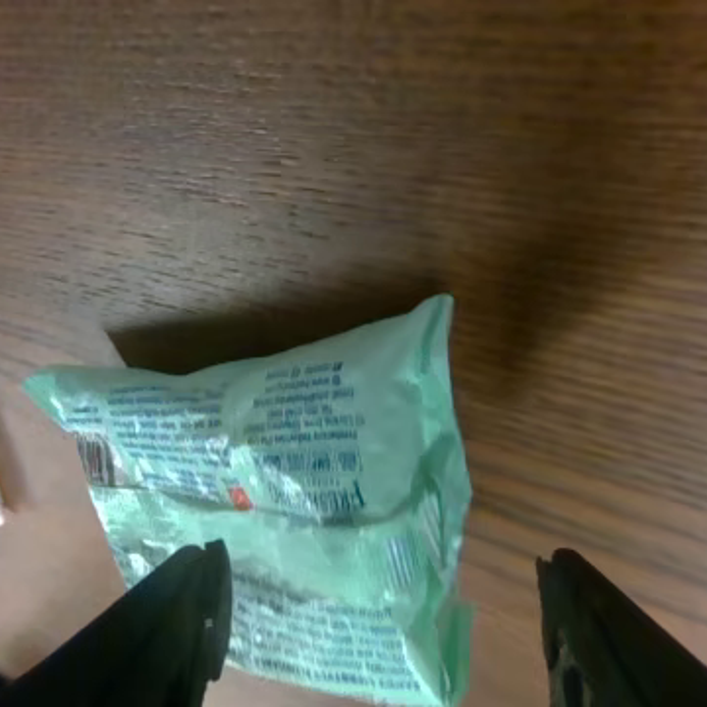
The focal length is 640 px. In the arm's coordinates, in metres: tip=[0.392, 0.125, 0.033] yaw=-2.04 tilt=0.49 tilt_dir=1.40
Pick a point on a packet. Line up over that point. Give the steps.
Packet: pixel (281, 454)
Going straight down, the gripper lands at: (385, 556)
Error right in the picture ~ -0.021 m
Error up in the picture ~ 0.011 m
Picture right, in the arm's axes = (cos(yaw), sin(yaw)) = (cos(-2.04), sin(-2.04)) = (-0.452, -0.892)
Picture up, in the arm's axes = (-sin(yaw), cos(yaw)) = (0.892, -0.452)
Move = error right * picture right + error up * picture up = -0.021 * (-0.452, -0.892) + 0.011 * (0.892, -0.452) = (0.019, 0.014) m
Target = tip + move = (0.392, 0.125) + (0.019, 0.014) = (0.411, 0.139) m
Length of the move = sqrt(0.019**2 + 0.014**2) = 0.024 m
Lined up before moving (within 0.02 m)? 0.024 >= 0.02, so no
